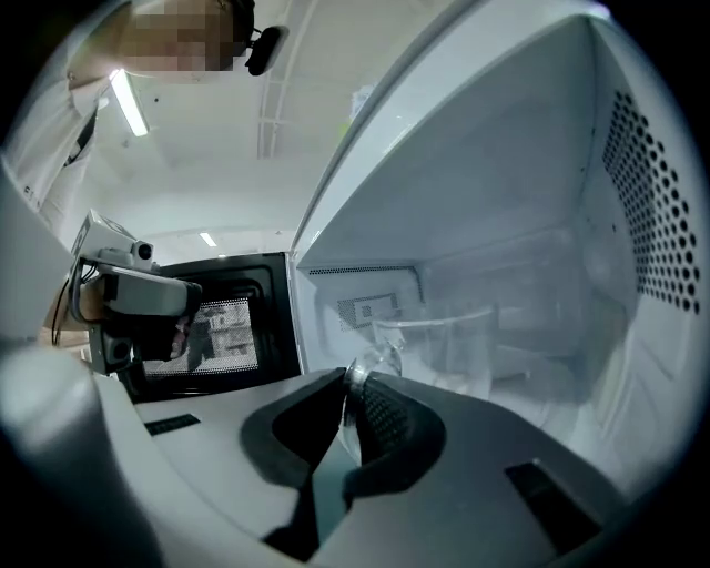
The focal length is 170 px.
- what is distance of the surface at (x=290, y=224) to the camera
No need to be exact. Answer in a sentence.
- The camera is separated from the surface at (x=290, y=224) by 8 ft.
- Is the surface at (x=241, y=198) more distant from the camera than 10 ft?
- No.
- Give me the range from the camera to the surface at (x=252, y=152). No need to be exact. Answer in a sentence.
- Looking through the camera, the surface at (x=252, y=152) is about 7 ft away.
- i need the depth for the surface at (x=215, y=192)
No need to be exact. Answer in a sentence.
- By my estimate, the surface at (x=215, y=192) is 6 ft from the camera.
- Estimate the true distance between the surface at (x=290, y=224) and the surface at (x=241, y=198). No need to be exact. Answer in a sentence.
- From the surface at (x=290, y=224) to the surface at (x=241, y=198) it is 3 ft.
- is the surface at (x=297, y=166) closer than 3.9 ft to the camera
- No.
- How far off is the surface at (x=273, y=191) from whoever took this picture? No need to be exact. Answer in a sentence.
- The surface at (x=273, y=191) is at a depth of 8 ft.
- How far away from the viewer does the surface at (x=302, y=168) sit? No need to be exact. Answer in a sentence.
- The z-distance from the camera to the surface at (x=302, y=168) is 8 ft.
